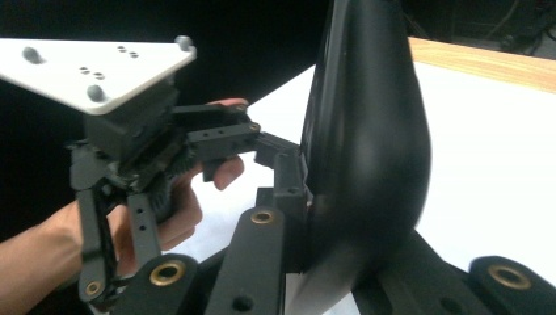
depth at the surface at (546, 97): 32.3 cm
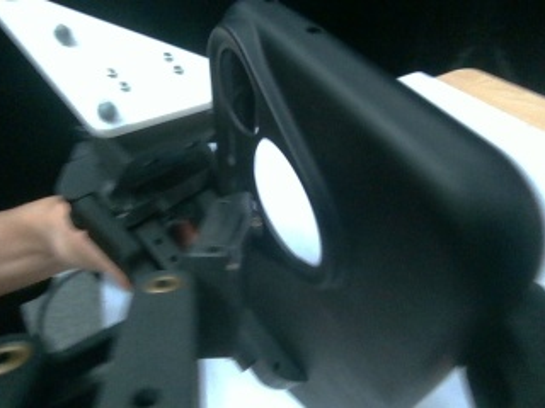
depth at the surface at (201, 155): 18.2 cm
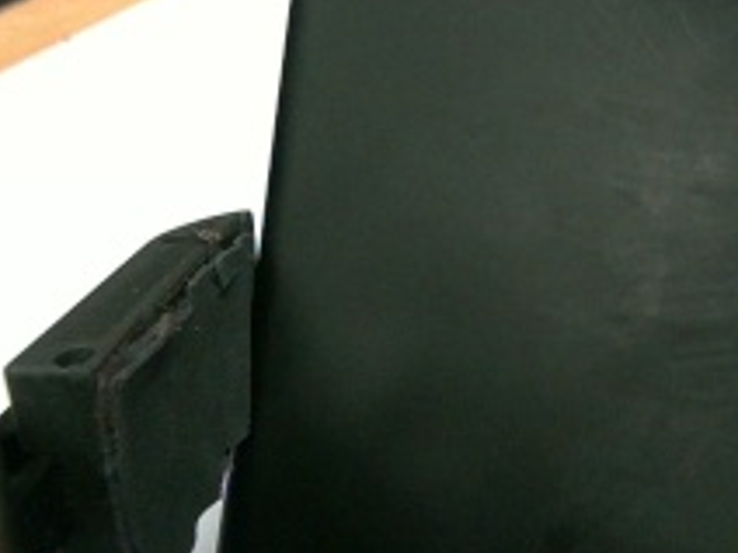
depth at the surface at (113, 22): 38.6 cm
